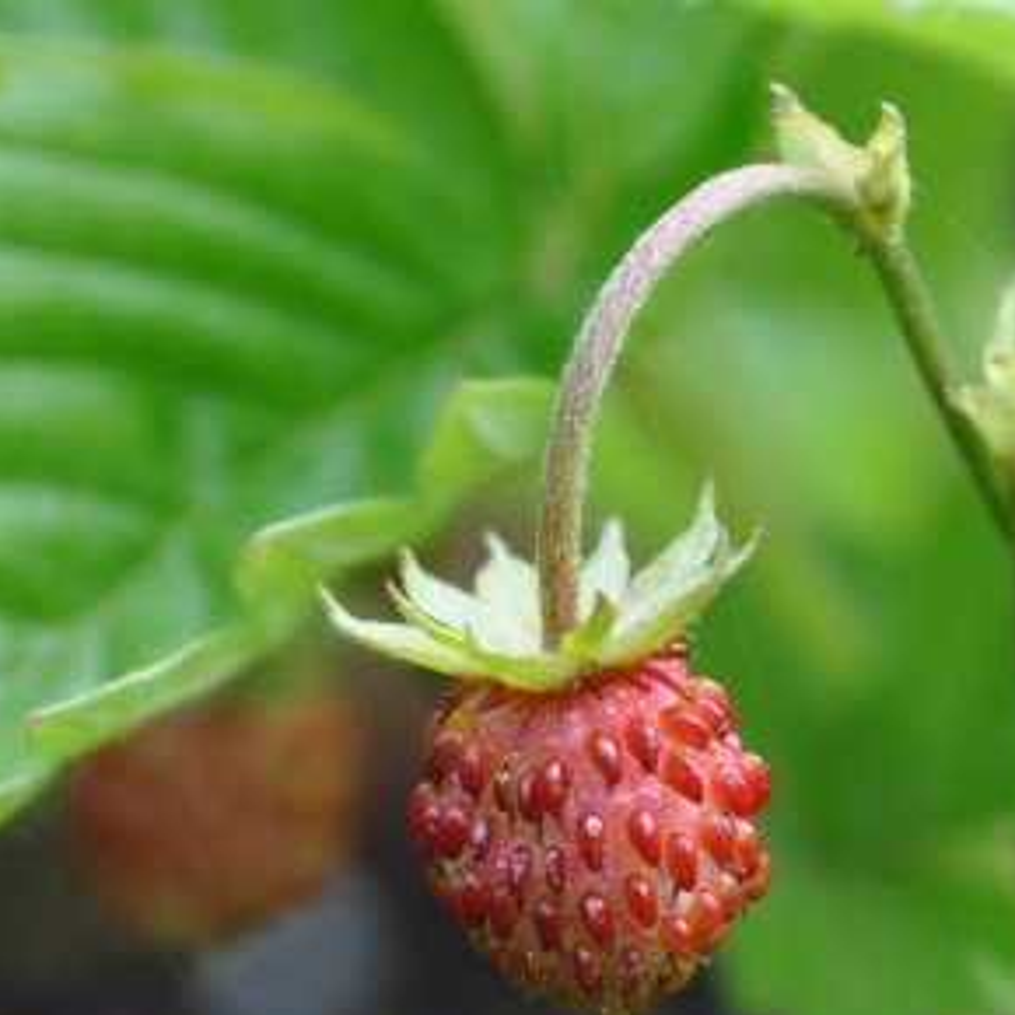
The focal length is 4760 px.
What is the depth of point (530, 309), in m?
0.21
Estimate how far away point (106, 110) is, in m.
0.20
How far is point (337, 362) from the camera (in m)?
0.20
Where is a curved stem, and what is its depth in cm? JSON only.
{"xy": [607, 358], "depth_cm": 14.7}
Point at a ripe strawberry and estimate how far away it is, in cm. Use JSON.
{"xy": [586, 771], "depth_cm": 15.0}
